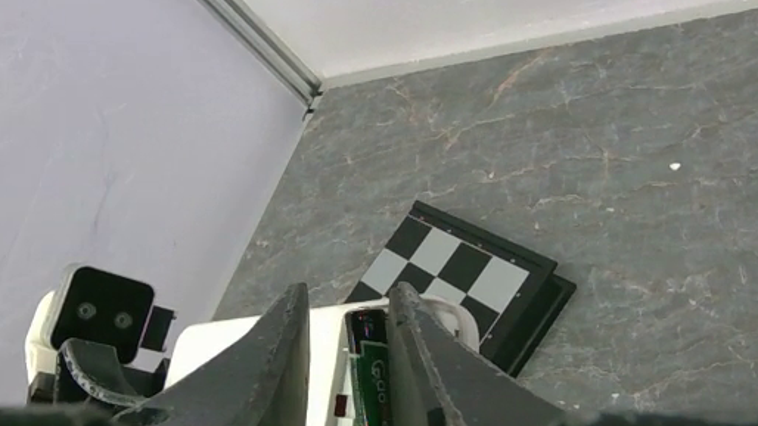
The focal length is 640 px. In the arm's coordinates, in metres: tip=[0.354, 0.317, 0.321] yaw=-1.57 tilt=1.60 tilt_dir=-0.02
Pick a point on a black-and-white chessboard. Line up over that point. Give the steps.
Black-and-white chessboard: at (472, 273)
Spot straight below the gripper: (377, 315)
Offset right in the picture ≈ -0.085 m, ignoring height (the point only appears right of the landing spot because of the viewpoint)
Offset up in the picture ≈ 0.203 m
Picture right, in the arm's axes = (cos(yaw), sin(yaw)) = (cos(-1.57), sin(-1.57)) = (0.001, -1.000)
Picture up, in the arm's axes = (-sin(yaw), cos(yaw)) = (1.000, 0.001)
Move = offset right · picture right + offset up · picture up = -0.085 · (0.001, -1.000) + 0.203 · (1.000, 0.001) = (0.203, 0.085) m
Goal = tip + move = (0.354, 0.317) + (0.203, 0.085) = (0.557, 0.402) m
Distance to move = √(0.203² + 0.085²) = 0.220 m
Lined up already (within 0.02 m)? 0.220 ≥ 0.02, so no
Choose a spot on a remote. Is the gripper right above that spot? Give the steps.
Remote: at (329, 413)
Spot straight below the gripper: (377, 315)
Offset right in the picture ≈ -0.019 m
Offset up in the picture ≈ -0.018 m
Picture right, in the arm's axes = (cos(yaw), sin(yaw)) = (cos(-1.57), sin(-1.57)) = (0.001, -1.000)
Picture up, in the arm's axes = (-sin(yaw), cos(yaw)) = (1.000, 0.001)
Move = offset right · picture right + offset up · picture up = -0.019 · (0.001, -1.000) + (-0.018) · (1.000, 0.001) = (-0.018, 0.019) m
Goal = tip + move = (0.354, 0.317) + (-0.018, 0.019) = (0.336, 0.336) m
Distance to move = √((-0.018)² + 0.019²) = 0.026 m
Lined up (within 0.02 m)? 0.026 ≥ 0.02, so no
